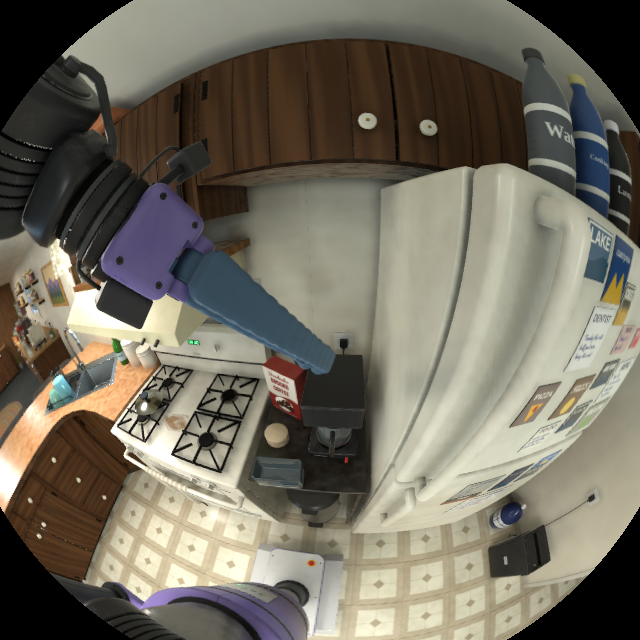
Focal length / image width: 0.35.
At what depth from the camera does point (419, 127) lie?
292 millimetres

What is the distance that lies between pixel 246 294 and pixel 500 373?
0.831ft

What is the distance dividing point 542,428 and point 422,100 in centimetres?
67.5

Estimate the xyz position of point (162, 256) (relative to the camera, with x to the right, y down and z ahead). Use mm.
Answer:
(-84, -34, 95)

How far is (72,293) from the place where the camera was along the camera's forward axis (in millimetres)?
1053

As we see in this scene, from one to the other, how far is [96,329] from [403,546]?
193.5cm

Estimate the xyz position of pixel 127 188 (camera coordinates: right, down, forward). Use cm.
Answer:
(-10.1, -6.9, 7.1)

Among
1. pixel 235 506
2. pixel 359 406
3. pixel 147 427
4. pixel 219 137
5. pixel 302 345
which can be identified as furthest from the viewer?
pixel 147 427

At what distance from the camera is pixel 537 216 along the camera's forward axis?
0.097 metres

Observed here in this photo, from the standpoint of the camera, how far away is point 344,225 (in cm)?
71.4

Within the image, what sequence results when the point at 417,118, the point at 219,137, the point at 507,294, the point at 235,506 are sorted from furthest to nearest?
1. the point at 235,506
2. the point at 219,137
3. the point at 417,118
4. the point at 507,294

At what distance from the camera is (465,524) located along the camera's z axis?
82.2cm

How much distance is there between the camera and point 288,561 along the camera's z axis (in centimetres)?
66.7

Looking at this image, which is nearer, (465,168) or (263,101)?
(465,168)

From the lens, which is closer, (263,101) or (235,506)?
(263,101)

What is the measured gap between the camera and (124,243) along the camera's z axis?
0.243ft

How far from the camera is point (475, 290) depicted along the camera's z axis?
0.158 meters

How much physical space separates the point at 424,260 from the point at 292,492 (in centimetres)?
108.8

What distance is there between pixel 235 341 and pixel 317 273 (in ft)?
1.504

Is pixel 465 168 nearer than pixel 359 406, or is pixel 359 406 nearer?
pixel 465 168

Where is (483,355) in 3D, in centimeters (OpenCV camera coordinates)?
(15.2, 3.3, 16.8)

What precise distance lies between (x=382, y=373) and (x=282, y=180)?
68.3 centimetres

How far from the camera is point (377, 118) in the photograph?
297 millimetres
